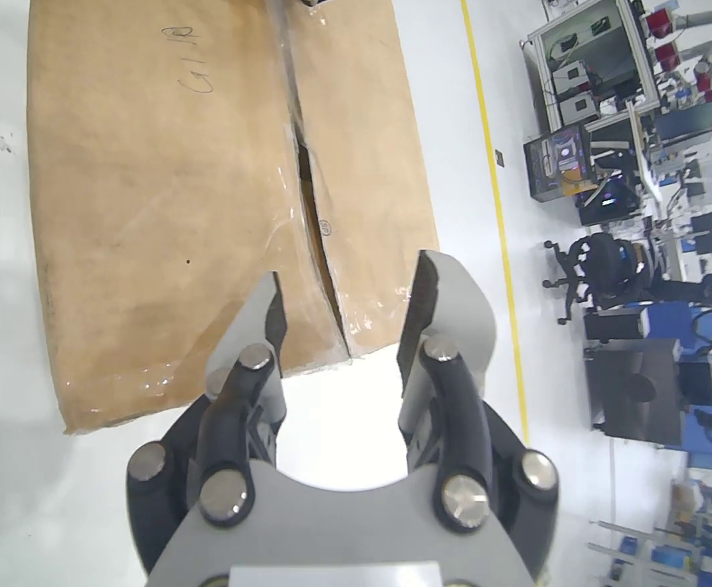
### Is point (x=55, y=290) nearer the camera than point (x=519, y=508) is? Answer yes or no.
no

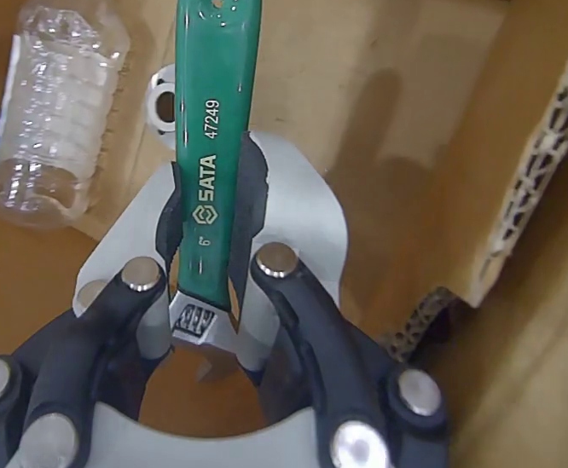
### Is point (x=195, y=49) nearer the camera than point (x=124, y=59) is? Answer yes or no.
yes

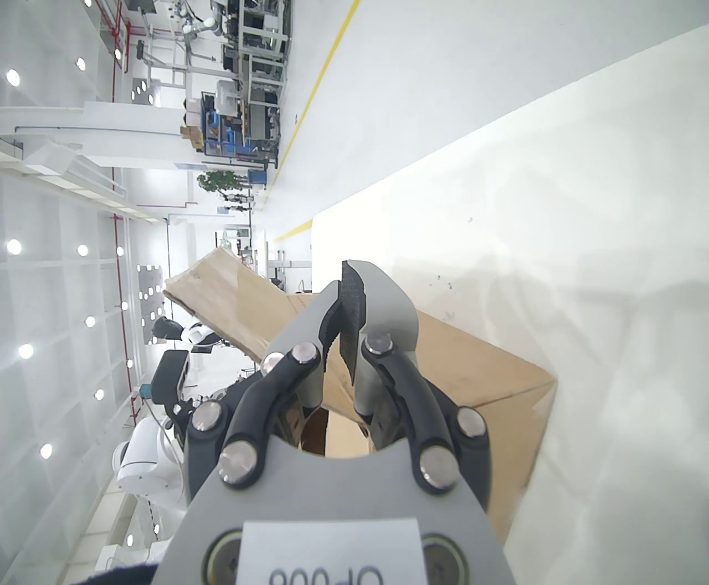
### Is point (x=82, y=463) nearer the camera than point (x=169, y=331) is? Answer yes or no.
no

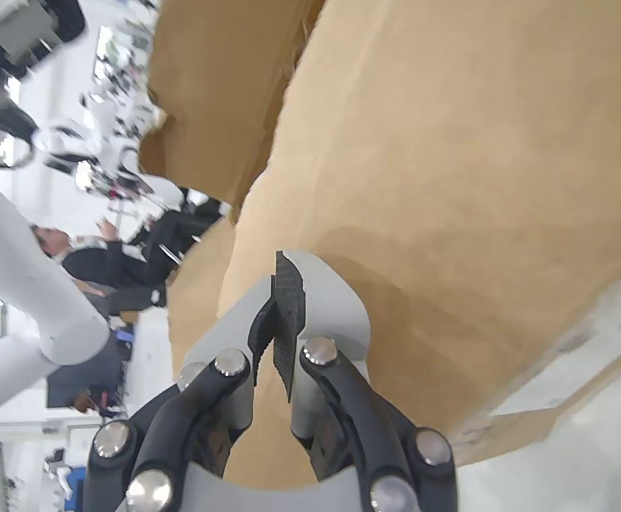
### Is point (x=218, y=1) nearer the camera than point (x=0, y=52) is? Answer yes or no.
no

